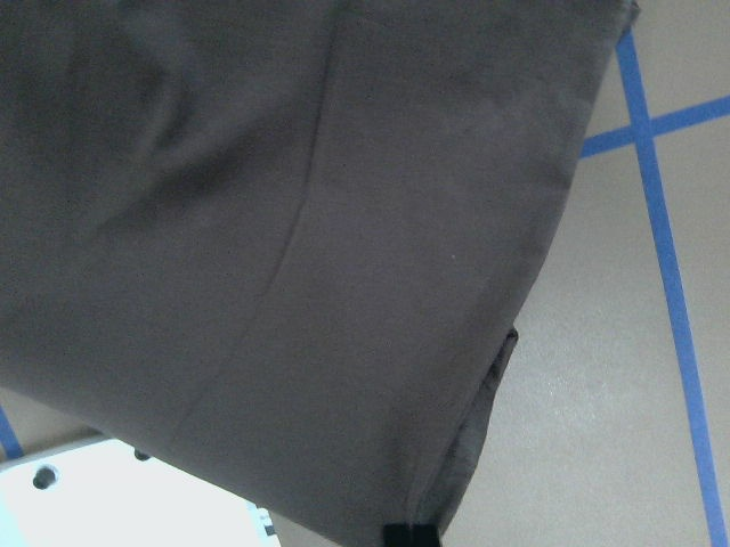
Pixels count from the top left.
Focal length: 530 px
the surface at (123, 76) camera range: 0.263 metres
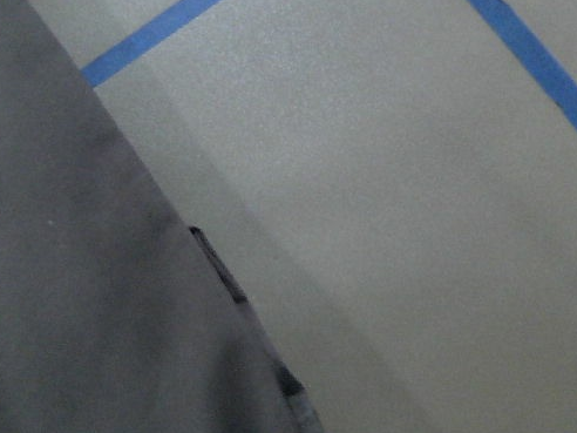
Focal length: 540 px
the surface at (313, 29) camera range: 0.207 metres
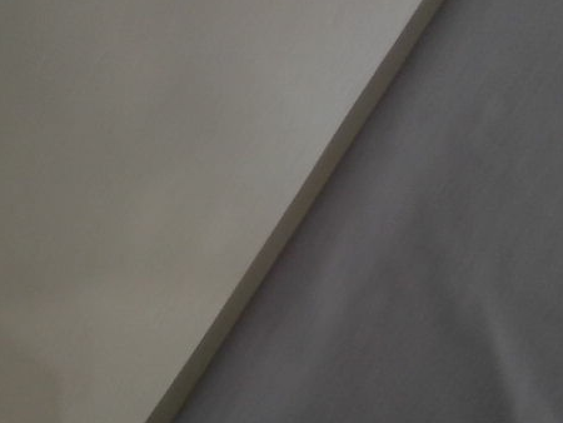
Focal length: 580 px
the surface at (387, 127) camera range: 0.223 metres
